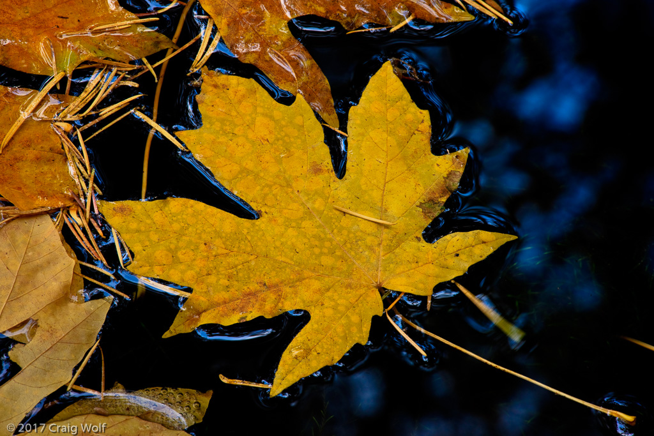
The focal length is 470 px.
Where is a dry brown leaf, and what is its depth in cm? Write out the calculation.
Pixel: (146, 405)
Endpoints: (52, 418), (207, 405)
Span in the image = √((207 - 52)² + (418 - 405)²) = 156 px
Actual span ≈ 8.6 cm
Distance = focal length × actual span / span in the image = 470 × 8.6 / 156 = 25.9 cm
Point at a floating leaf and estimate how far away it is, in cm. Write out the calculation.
Pixel: (304, 220)
Endpoints: (128, 243), (513, 237)
Span in the image = √((513 - 128)² + (243 - 237)²) = 385 px
Actual span ≈ 18.7 cm
Distance = focal length × actual span / span in the image = 470 × 18.7 / 385 = 22.8 cm
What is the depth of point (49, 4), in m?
0.245
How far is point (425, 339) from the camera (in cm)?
26.2
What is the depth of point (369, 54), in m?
0.271
